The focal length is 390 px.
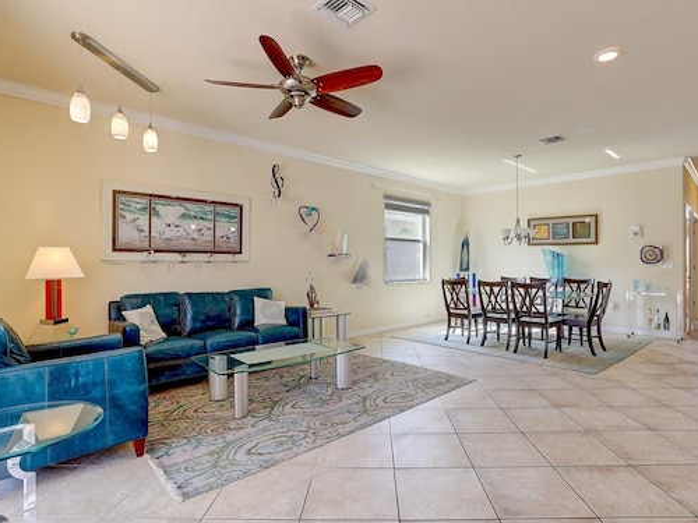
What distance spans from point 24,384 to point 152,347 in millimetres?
1451

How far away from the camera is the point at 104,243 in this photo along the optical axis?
13.5 feet

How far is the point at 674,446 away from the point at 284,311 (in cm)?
376

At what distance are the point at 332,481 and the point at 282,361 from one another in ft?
4.17

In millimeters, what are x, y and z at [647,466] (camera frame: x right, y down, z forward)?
(1737, 1194, 2173)

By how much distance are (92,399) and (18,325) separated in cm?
198

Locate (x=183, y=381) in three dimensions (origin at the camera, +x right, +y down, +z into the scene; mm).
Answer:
(-1595, 1169, 3906)

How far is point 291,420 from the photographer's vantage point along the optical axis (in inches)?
118

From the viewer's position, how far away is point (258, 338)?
4.22 meters

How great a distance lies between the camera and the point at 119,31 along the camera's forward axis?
9.04ft

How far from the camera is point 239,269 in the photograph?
5.04 meters

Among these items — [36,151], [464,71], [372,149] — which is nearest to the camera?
[464,71]

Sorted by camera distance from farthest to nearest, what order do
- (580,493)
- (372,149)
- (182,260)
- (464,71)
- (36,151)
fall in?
(372,149) → (182,260) → (36,151) → (464,71) → (580,493)

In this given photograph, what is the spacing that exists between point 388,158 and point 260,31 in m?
3.40

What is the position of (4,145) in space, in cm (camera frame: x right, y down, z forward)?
(-301, -102, 363)

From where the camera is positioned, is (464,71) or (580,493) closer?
(580,493)

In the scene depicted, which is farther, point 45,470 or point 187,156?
point 187,156

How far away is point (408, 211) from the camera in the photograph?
724cm

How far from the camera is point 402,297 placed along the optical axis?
7090 mm

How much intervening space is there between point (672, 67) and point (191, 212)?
4.79 m

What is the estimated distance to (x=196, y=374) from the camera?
12.6 feet

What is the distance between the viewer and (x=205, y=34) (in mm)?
2757

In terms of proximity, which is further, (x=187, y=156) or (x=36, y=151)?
(x=187, y=156)
